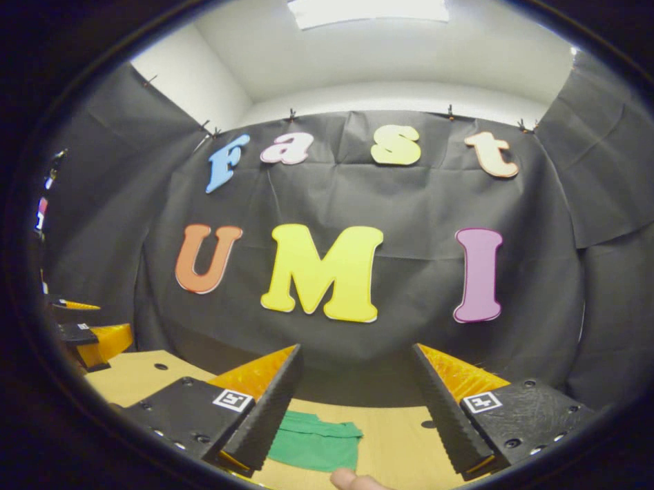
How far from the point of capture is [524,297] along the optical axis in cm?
42.7

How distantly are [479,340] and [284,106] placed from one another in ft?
6.782

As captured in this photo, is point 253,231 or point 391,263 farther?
point 253,231

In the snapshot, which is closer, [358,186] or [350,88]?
[358,186]

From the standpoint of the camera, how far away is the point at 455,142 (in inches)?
26.69

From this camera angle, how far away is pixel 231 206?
819 mm

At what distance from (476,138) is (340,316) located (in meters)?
0.910

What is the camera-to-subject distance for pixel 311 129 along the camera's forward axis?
0.899 m

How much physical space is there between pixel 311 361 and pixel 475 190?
31.02 inches

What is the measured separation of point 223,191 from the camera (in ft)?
2.852

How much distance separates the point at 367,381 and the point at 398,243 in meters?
0.455

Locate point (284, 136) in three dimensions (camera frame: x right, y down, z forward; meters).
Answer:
(-0.222, -0.577, 0.917)

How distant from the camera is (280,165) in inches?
32.90

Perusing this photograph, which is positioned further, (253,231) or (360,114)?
(360,114)

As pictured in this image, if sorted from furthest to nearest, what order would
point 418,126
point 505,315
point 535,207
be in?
point 418,126 → point 535,207 → point 505,315

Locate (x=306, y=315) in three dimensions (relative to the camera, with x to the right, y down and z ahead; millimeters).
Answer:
(-62, 218, 581)

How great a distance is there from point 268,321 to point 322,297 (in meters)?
0.183

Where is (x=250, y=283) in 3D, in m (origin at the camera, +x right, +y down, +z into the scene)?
(-0.244, 0.135, 0.654)

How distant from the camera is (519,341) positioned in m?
0.391

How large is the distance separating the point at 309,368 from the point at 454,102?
1722mm

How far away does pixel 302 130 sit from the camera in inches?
35.83

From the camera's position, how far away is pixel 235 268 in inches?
27.07

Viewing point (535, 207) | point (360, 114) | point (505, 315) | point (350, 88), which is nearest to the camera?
point (505, 315)
